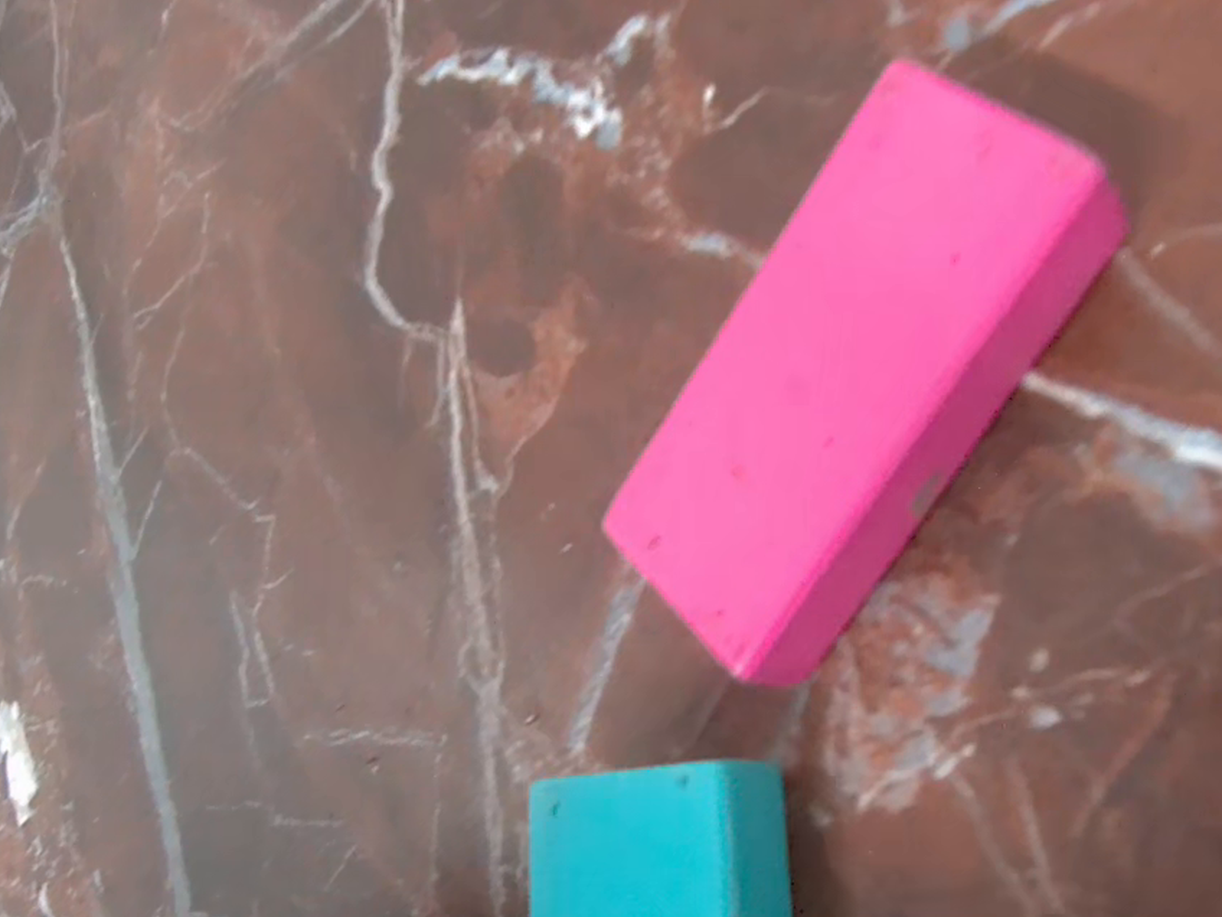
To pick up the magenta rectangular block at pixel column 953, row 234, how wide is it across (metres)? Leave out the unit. 0.031
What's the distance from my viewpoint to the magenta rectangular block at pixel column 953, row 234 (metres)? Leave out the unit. 0.100
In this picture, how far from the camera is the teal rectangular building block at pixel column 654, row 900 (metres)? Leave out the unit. 0.107
